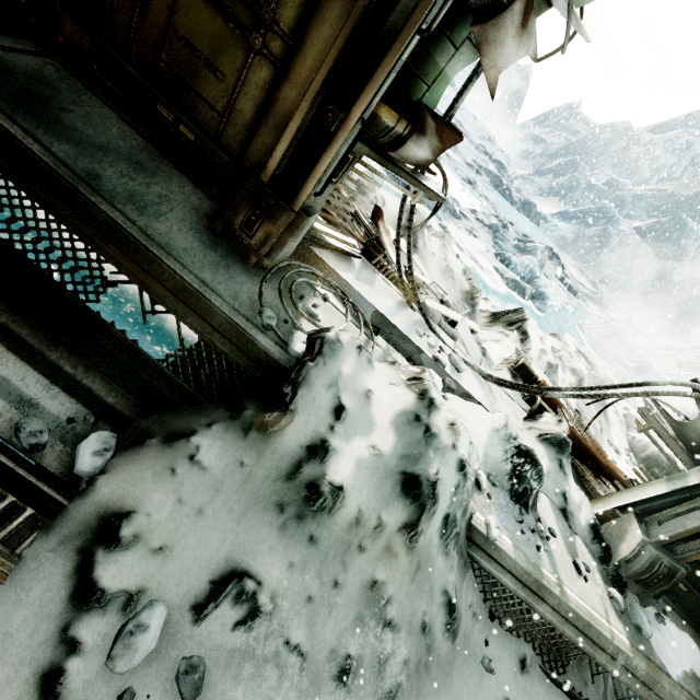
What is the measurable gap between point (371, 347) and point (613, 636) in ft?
8.34

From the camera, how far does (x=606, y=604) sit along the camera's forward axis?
2.53 m

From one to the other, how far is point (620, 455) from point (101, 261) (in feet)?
24.4

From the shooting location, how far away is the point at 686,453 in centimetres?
290

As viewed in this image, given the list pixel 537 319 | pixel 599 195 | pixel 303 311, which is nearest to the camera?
pixel 303 311

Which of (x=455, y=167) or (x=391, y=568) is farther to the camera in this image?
(x=455, y=167)

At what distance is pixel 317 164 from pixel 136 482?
186cm

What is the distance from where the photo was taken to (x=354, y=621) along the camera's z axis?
1605mm

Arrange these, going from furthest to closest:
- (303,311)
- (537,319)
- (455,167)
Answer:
(455,167) → (537,319) → (303,311)

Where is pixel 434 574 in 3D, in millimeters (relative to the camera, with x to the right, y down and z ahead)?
(457, 1212, 1888)

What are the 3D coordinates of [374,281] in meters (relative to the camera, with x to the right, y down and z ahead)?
(0.23, -0.63, 3.23)

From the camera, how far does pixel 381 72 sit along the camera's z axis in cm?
172

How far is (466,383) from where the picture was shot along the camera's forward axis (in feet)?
10.5

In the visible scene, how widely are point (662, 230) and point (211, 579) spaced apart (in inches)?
2144

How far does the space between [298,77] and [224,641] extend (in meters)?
2.77

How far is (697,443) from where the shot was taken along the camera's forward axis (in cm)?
287

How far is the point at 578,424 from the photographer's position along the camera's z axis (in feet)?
14.4

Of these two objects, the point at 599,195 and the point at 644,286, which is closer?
the point at 644,286

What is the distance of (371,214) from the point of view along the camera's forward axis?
4.37 metres

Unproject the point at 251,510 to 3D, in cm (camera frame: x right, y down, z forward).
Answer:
(-45, 72, 158)

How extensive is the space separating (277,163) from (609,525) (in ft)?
12.5

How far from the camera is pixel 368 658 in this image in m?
1.59

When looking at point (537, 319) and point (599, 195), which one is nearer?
point (537, 319)
